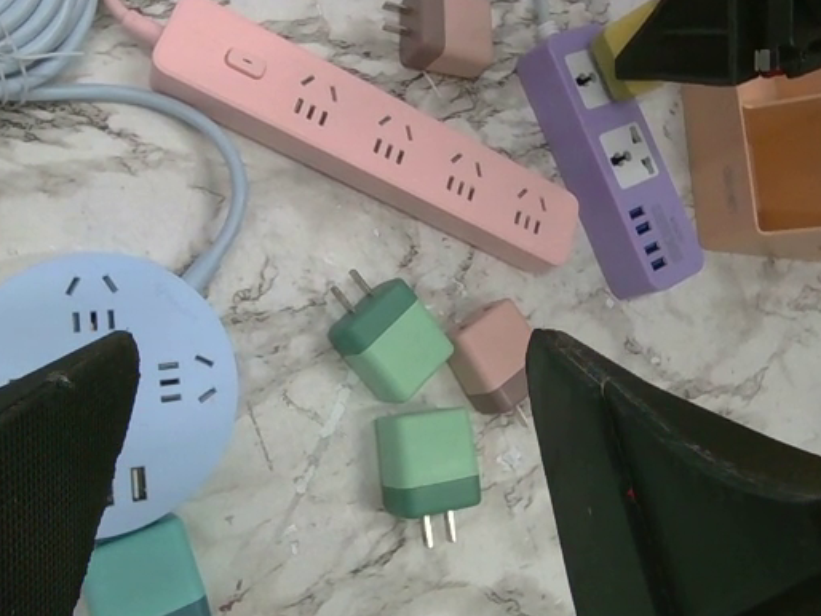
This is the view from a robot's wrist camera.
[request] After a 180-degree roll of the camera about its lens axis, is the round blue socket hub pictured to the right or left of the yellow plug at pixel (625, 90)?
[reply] Right
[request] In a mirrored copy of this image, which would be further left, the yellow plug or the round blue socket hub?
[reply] The yellow plug
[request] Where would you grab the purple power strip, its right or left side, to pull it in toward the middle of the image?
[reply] Left
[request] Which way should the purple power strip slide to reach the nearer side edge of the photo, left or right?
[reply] Right
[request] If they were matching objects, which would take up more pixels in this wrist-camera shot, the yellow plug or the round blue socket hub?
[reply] The round blue socket hub
